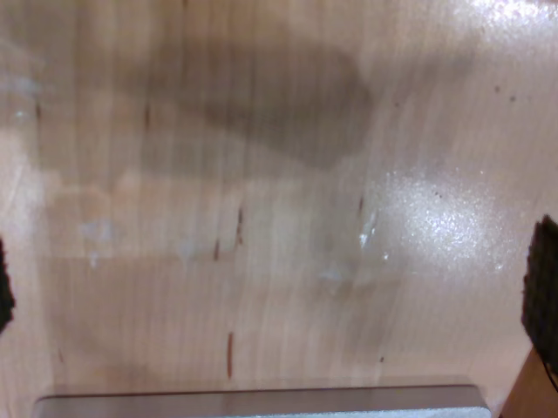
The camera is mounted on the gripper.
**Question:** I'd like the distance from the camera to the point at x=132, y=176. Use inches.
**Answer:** 4.3 in

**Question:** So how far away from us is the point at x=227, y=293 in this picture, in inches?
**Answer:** 5.1 in

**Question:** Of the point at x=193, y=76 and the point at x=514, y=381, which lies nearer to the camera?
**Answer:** the point at x=193, y=76

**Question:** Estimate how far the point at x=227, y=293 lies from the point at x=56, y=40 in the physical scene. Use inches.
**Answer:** 2.6 in

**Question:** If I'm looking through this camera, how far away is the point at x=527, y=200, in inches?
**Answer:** 5.0 in

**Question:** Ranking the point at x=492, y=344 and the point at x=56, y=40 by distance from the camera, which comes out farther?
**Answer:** the point at x=492, y=344

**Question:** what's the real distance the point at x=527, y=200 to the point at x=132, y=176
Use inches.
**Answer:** 3.5 in

